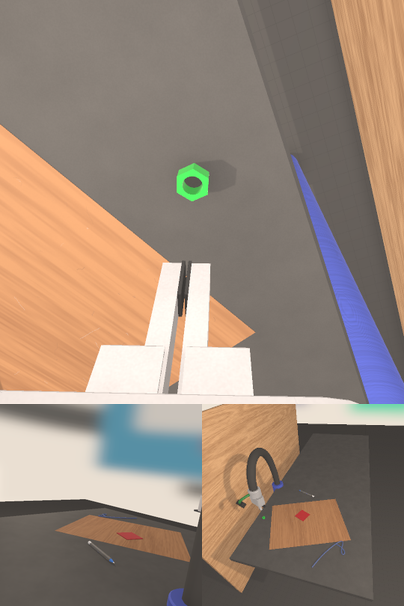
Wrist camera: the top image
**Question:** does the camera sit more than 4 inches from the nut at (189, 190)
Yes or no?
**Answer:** Yes.

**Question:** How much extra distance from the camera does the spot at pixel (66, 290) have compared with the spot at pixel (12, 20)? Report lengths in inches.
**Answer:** 2.9 inches.

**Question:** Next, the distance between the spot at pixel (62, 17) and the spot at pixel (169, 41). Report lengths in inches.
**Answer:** 1.9 inches.

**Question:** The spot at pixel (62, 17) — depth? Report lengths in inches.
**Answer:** 6.4 inches.

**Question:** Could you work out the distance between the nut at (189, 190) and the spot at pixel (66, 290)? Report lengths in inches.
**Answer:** 4.3 inches.

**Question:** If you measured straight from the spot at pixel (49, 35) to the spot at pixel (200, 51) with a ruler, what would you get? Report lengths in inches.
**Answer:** 2.7 inches.

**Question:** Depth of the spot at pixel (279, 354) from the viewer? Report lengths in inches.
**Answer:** 10.1 inches.

